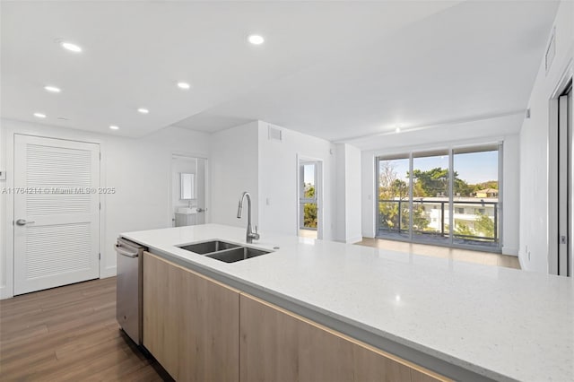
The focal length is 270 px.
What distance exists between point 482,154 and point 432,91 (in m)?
3.57

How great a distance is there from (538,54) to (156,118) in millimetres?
3973

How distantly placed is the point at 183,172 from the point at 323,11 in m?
4.71

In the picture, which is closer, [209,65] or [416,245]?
[209,65]

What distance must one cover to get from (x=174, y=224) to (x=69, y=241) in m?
1.56

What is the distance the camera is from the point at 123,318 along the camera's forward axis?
230 centimetres

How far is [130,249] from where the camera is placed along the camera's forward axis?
7.02 feet

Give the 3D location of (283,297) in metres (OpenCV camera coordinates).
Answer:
(-0.01, 0.41, 1.03)

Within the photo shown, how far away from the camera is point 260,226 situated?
441 cm

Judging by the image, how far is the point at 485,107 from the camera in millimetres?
3744

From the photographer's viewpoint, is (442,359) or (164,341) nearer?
(442,359)

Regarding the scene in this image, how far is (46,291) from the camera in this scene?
11.4ft

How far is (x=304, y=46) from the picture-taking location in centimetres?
172

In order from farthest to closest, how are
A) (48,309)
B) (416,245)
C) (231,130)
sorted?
(416,245) → (231,130) → (48,309)

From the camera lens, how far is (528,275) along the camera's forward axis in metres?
1.19

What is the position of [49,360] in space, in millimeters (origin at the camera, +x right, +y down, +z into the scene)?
(-1827, 1302, 2045)

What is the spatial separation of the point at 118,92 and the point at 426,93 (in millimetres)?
3368

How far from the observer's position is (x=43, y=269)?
11.6ft

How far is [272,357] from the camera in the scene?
1.04 m

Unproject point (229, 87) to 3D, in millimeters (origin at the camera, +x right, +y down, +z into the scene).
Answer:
(-518, -927, 2375)

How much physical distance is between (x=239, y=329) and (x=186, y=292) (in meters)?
0.52

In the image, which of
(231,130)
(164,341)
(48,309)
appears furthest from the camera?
(231,130)
